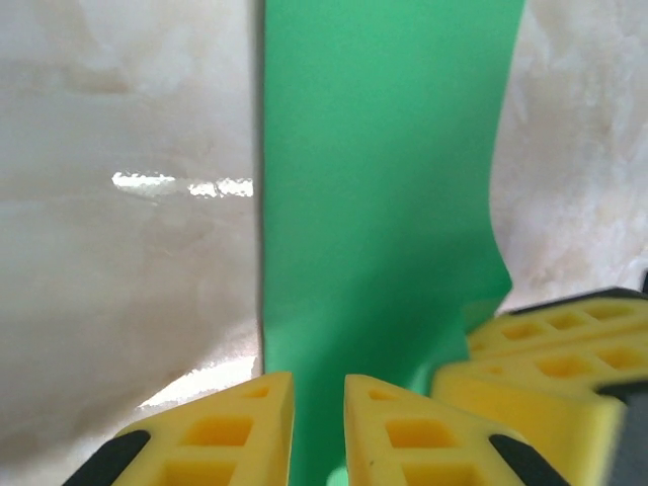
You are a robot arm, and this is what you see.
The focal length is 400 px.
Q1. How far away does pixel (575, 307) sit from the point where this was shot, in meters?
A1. 0.110 m

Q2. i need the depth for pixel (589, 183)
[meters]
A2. 0.208 m

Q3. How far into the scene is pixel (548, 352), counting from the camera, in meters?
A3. 0.092 m

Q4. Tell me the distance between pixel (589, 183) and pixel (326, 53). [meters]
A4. 0.179 m

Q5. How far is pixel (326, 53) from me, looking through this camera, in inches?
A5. 3.9 in

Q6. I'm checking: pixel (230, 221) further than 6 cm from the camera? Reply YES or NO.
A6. YES

